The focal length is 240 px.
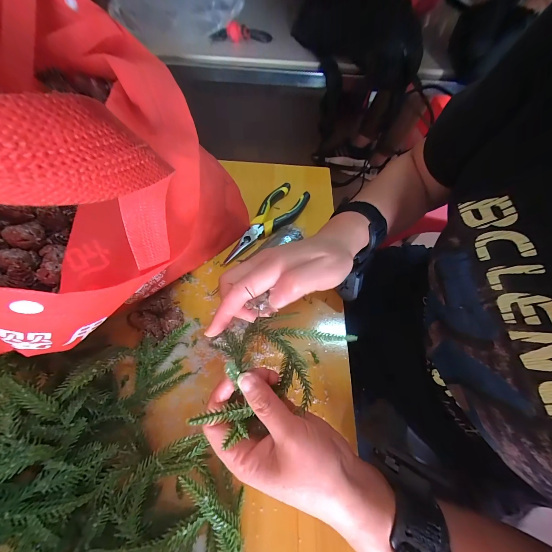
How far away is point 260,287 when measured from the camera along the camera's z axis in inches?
7.21

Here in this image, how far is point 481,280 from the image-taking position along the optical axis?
181mm

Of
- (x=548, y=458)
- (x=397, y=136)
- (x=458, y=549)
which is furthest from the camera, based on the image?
(x=397, y=136)

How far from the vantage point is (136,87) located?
0.24 metres

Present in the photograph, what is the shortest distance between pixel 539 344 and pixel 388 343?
7.88 inches

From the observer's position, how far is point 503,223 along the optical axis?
18.1 cm

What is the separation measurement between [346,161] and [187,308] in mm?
1025

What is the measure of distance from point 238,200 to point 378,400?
0.32 meters

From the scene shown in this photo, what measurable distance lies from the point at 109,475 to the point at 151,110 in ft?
1.06

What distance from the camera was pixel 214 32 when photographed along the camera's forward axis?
45.6 centimetres

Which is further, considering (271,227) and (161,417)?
(271,227)

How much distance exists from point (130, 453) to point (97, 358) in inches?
4.07

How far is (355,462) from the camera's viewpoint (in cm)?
17.8

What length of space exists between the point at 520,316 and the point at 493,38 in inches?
21.86

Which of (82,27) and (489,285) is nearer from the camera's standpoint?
(489,285)

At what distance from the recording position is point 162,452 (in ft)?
0.63

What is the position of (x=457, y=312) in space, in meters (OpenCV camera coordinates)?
(0.143, 0.029, 0.191)

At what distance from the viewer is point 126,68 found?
241mm

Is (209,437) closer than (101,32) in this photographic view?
Yes

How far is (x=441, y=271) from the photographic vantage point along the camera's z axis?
0.21 meters

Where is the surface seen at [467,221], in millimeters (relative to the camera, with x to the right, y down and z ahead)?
(155, -44, 196)

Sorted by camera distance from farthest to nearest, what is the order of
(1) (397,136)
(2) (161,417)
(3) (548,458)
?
(1) (397,136) > (2) (161,417) > (3) (548,458)

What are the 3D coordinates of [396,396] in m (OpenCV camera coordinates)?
(0.152, 0.152, 0.305)
